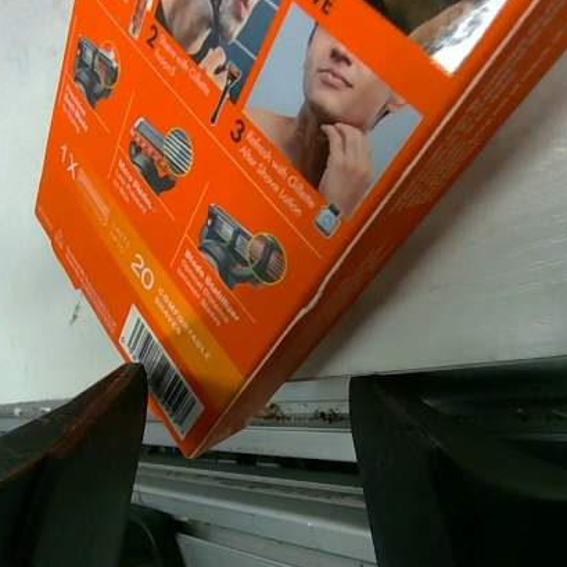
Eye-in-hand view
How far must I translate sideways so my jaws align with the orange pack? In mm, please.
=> Right 5 mm.
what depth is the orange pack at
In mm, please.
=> 98 mm.
